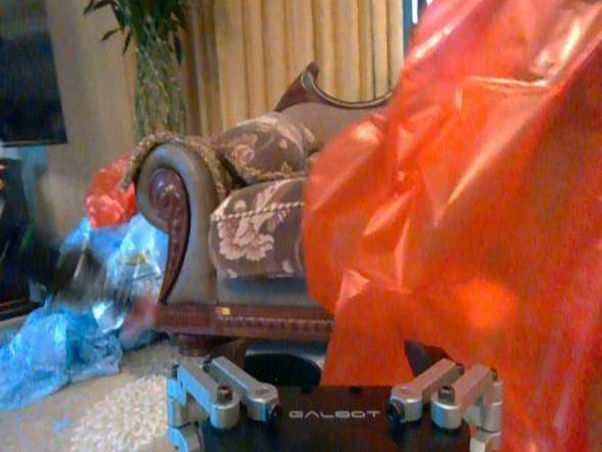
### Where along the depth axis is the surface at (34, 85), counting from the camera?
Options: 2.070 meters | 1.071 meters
2.070 meters

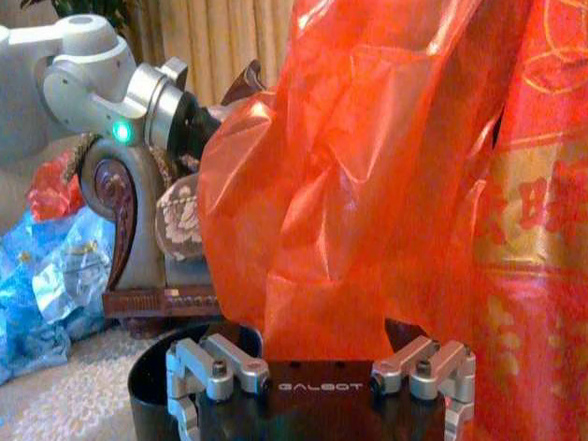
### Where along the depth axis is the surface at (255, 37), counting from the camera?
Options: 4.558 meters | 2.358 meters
2.358 meters

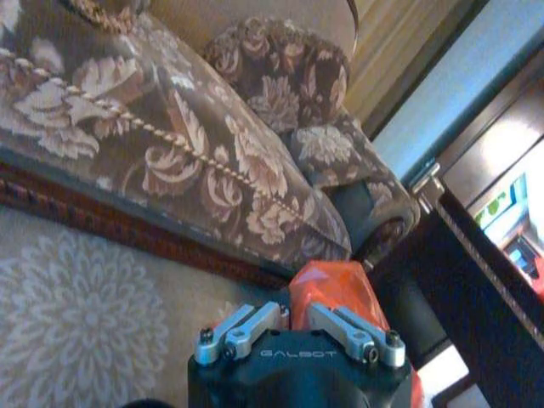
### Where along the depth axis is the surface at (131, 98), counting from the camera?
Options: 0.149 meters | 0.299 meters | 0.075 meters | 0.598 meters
0.598 meters

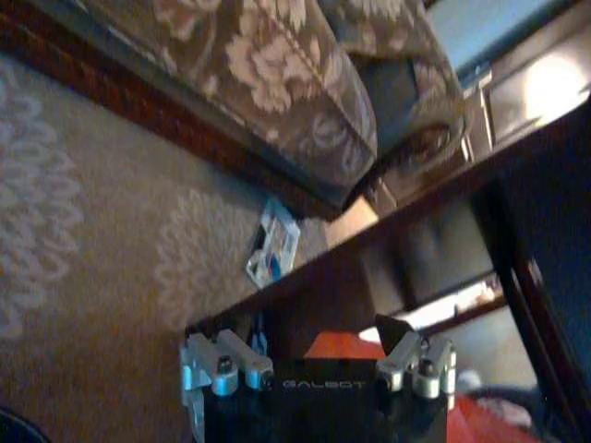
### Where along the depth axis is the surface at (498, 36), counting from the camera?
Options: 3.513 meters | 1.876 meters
1.876 meters

